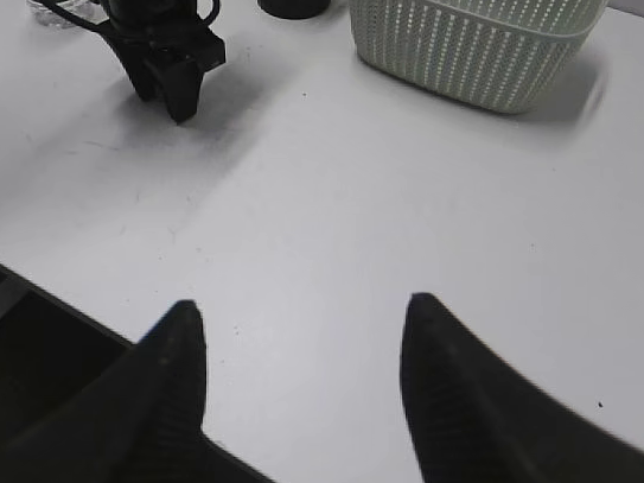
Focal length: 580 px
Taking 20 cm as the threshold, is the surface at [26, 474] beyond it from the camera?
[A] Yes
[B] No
[B]
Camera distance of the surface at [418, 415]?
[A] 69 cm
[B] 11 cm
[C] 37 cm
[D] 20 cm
[B]
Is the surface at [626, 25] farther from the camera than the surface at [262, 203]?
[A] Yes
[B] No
[A]
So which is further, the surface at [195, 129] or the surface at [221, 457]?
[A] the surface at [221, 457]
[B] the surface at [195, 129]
[B]
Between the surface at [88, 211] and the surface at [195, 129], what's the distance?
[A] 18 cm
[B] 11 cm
[B]
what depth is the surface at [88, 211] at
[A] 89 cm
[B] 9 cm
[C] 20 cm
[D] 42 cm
[D]
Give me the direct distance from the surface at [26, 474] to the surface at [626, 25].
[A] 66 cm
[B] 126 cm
[A]
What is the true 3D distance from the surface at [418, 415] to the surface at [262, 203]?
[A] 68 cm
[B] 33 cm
[B]
